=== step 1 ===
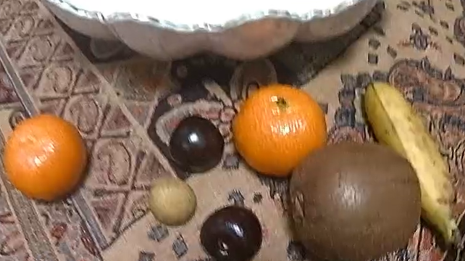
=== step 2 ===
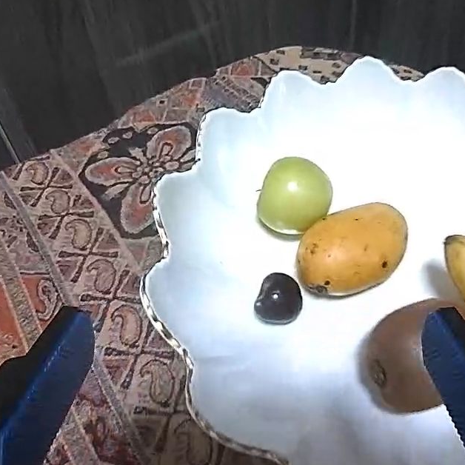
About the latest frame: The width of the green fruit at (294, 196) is 4.2 centimeters.
